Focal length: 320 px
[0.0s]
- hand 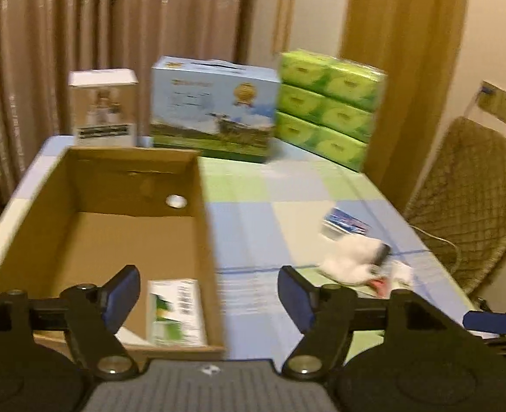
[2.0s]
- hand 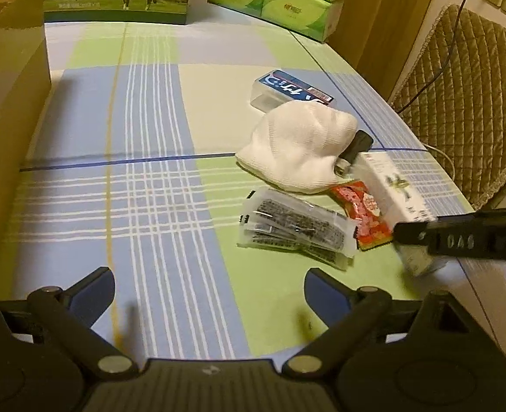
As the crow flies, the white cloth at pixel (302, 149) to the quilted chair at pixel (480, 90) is 26.1 inches.
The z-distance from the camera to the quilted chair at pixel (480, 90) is 24.1 inches.
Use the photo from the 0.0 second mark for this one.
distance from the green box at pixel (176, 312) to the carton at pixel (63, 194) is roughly 9.9 inches
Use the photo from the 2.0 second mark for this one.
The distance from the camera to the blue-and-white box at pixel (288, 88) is 12.9 inches.
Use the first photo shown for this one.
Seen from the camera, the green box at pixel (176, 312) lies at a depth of 13.6 inches.
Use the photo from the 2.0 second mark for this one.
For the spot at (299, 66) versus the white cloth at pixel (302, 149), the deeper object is the spot at (299, 66).
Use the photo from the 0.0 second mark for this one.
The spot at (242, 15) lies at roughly 54.8 inches from the camera.
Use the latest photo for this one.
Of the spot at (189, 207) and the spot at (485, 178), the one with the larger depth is the spot at (485, 178).
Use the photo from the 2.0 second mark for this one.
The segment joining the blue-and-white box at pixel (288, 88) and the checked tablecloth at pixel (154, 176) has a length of 6.8 inches.
